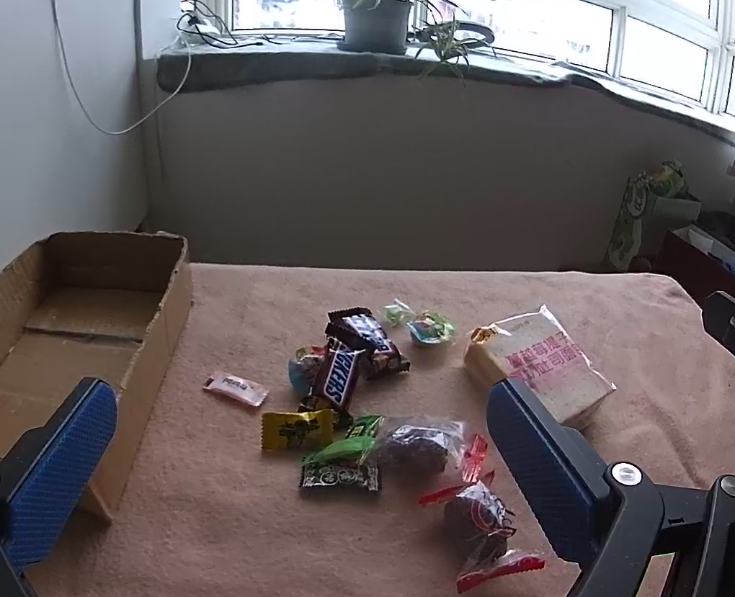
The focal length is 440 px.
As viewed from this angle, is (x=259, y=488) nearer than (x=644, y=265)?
Yes

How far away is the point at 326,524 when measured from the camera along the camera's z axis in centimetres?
24.3

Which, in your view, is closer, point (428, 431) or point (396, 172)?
point (428, 431)

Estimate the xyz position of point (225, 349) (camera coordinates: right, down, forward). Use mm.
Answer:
(-119, 45, 360)

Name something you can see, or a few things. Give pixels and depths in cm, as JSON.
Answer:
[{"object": "yellow candy", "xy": [297, 429], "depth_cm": 28.7}, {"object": "small white-pink sachet", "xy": [233, 389], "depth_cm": 31.7}, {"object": "green packet", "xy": [344, 451], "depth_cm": 26.8}]

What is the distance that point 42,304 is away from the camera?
1.164 feet

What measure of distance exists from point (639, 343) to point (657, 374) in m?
0.05

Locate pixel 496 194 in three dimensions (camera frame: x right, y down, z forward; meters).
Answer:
(0.285, -0.217, 0.916)

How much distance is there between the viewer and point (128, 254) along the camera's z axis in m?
0.38

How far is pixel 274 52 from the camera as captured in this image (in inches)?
27.75

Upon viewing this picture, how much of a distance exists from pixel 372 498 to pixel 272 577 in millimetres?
81

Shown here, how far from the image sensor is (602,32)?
1.42m

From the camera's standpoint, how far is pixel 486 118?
81.5cm

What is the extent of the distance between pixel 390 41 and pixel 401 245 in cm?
43.0

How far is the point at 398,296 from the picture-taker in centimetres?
44.9

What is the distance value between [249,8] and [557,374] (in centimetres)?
150.9

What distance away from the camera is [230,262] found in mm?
930
